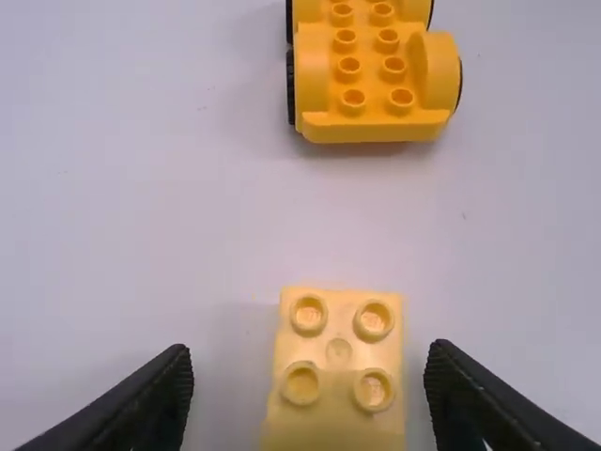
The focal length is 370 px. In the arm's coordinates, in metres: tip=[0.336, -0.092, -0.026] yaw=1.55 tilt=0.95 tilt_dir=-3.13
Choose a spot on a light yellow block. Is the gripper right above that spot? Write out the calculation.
Light yellow block: at (334, 399)
Where the gripper would land: (310, 362)
Gap right in the picture ≈ 0.006 m
Gap up in the picture ≈ -0.010 m
Picture right, in the arm's axes = (cos(yaw), sin(yaw)) = (cos(1.55), sin(1.55)) = (0.021, 1.000)
Picture up, in the arm's axes = (-sin(yaw), cos(yaw)) = (-1.000, 0.021)
Move = gap right × picture right + gap up × picture up = 0.006 × (0.021, 1.000) + (-0.010) × (-1.000, 0.021) = (0.010, 0.006) m
Target = tip + move = (0.336, -0.092) + (0.010, 0.006) = (0.346, -0.086) m
Length of the move = √(0.010² + 0.006²) = 0.012 m
Lined up (within 0.02 m)? 0.012 < 0.02, so yes
